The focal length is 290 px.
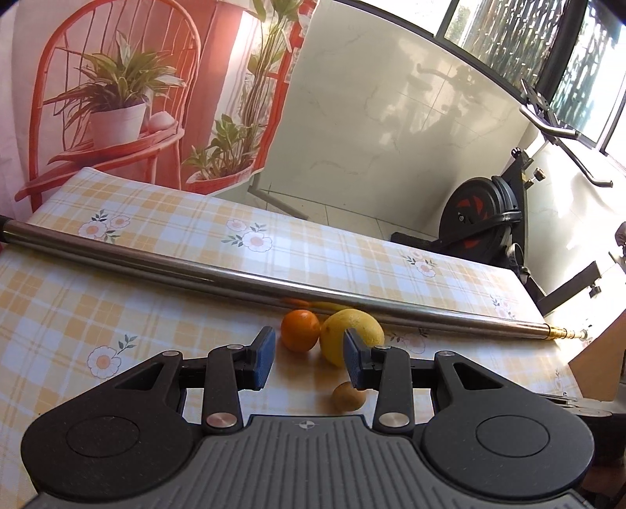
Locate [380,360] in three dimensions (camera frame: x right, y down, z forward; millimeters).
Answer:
(27, 36, 103)

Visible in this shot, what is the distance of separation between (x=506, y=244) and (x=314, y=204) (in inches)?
36.68

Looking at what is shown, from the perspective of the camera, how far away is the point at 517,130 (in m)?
1.205

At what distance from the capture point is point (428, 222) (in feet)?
5.173

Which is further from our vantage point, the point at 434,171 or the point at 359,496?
the point at 434,171

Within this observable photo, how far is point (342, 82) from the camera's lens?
1067 millimetres

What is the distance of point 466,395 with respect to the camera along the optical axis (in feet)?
0.215

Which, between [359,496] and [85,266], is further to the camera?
[85,266]

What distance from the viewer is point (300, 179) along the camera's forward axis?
1.357 metres

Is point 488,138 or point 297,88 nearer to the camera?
point 297,88

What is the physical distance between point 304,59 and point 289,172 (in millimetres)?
536

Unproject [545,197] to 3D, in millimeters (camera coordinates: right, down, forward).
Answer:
(1125, -318, 1016)

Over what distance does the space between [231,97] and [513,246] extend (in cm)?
97.2

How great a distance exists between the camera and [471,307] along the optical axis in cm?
40.6

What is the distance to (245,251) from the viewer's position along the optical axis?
343 mm

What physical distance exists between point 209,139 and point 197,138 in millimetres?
57

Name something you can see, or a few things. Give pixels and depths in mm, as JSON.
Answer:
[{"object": "long steel pole", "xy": [273, 280], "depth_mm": 284}, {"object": "small brownish fruit", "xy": [348, 396], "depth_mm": 223}, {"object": "yellow-checked flowered table", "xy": [117, 282], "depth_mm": 247}, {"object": "black exercise bike", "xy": [485, 211], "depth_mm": 1095}]

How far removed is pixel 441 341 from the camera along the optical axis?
0.333 metres
